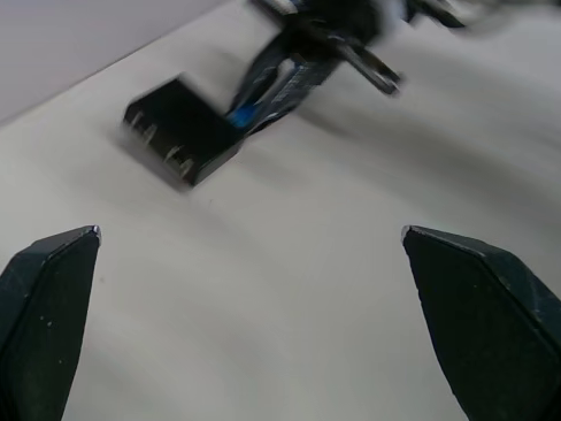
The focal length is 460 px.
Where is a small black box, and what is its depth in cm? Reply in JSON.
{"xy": [194, 140], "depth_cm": 25.5}
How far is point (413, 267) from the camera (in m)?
0.10
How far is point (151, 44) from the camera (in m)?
0.37
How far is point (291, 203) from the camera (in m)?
0.27
